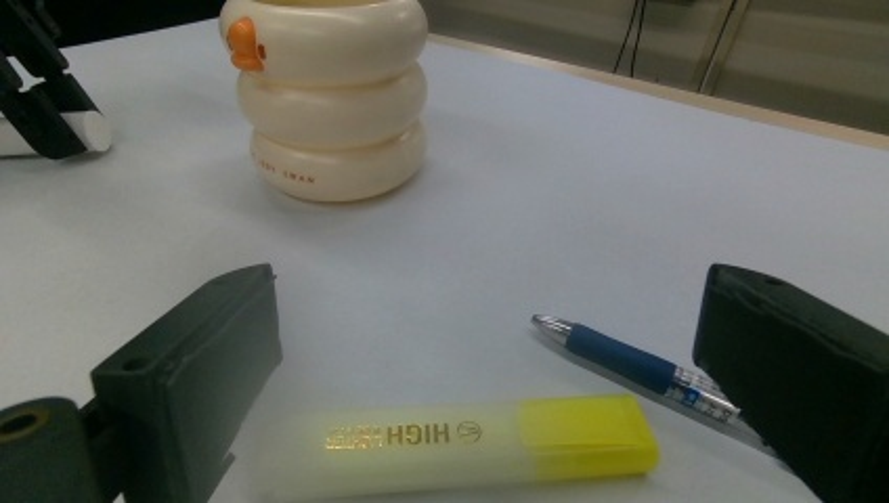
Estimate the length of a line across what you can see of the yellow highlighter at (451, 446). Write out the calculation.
Actual size ≈ 12.1 cm
Edge pixels: (264, 461), (650, 431)
Apparent size = √((650 − 264)² + (461 − 431)²) = 387 px
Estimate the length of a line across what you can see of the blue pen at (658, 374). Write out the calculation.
Actual size ≈ 1.2 cm
Edge pixels: (650, 390), (666, 360)
Apparent size = √((666 − 650)² + (390 − 360)²) = 34 px
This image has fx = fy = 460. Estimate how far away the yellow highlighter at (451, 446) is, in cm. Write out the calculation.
Distance from the camera = focal length × actual size / apparent size = 460 × 12.1 / 387 = 14.4 cm
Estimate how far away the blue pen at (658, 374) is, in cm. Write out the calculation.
Distance from the camera = focal length × actual size / apparent size = 460 × 1.2 / 34 = 16.2 cm
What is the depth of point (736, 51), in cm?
126.0
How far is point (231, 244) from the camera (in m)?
0.225
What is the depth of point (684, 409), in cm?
16.1
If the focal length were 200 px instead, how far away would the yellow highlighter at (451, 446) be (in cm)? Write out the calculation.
Distance from the camera = focal length × actual size / apparent size = 200 × 12.1 / 387 = 6.3 cm
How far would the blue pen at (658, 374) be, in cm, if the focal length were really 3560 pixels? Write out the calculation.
Distance from the camera = focal length × actual size / apparent size = 3560 × 1.2 / 34 = 125.6 cm
